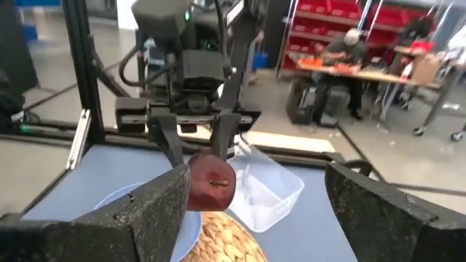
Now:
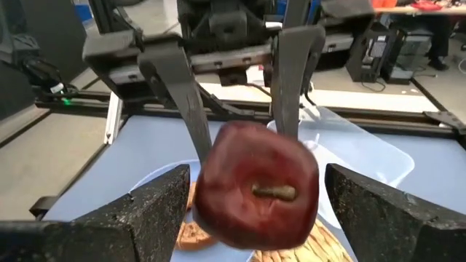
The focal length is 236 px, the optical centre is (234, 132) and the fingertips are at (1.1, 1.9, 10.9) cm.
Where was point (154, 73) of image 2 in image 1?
[156, 123]
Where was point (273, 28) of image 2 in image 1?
[217, 109]
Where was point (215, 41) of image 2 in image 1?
[188, 111]
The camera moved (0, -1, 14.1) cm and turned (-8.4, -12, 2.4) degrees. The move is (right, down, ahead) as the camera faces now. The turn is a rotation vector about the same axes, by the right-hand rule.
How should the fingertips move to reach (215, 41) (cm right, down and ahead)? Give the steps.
Same point in image 1: (188, 111)
Lens distortion: small
Corrected for the turn = (188, 111) rotated by (8.4, 12, -2.4) degrees = (236, 77)
Parallax in y = 77 - 41 = 36 px
Pixels from centre = 77 - 132 = -55 px
Depth = (focal length * move down - pixels from centre * move ahead) / parallax = (236 * (-1) - (-55) * 14.1) / 36 = (-236 - (-775.5)) / 36 = 539.5 / 36 = 15.0 cm
Right of the camera = (x - centre x) * depth / focal length = (215 - 234) * 15.0 / 236 = -1.2 cm
Down from the camera = (y - centre y) * depth / focal length = (41 - 132) * 15.0 / 236 = -5.8 cm
Offset = (right, down, depth) - fingertips = (-1.2, -5.8, 15.0) - (1.1, 1.9, 10.9) = (-2.3, -7.7, 4.1) cm
Between the fingers? no
